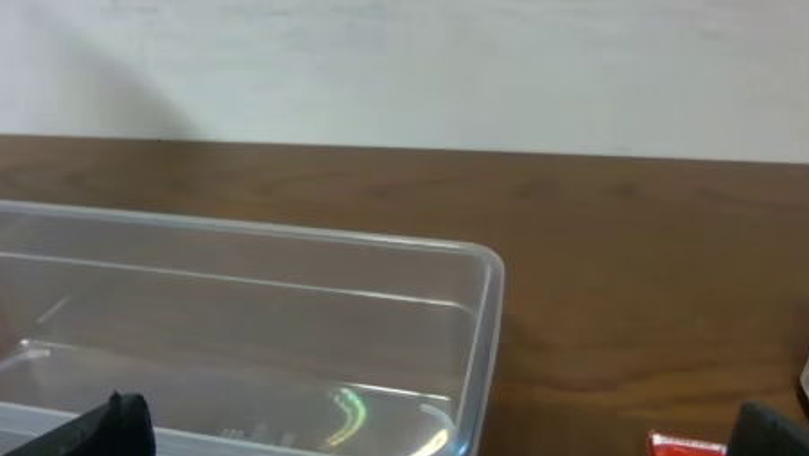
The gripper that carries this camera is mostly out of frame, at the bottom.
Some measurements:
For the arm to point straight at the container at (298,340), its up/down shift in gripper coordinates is 11.9 cm down.
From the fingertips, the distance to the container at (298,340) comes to 24.6 cm.
